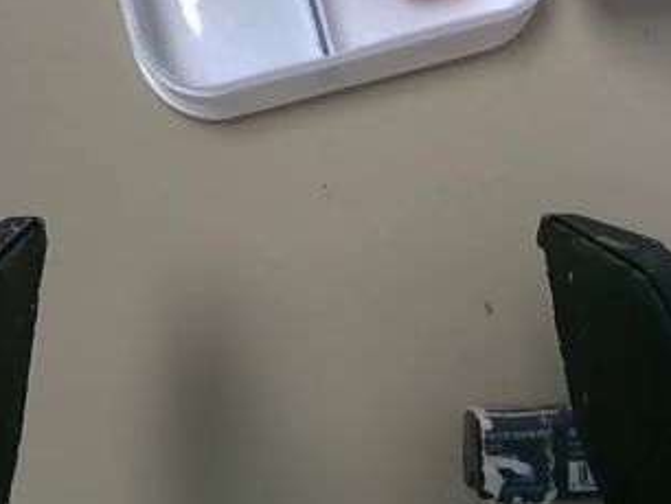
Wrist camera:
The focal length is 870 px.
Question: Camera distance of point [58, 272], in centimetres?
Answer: 17.7 centimetres

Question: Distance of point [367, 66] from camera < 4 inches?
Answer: no

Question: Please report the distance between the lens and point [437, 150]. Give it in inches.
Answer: 7.2 inches

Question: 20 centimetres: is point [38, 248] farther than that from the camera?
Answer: no

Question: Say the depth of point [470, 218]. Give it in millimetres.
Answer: 183 millimetres

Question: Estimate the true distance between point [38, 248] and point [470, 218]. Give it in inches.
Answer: 3.8 inches

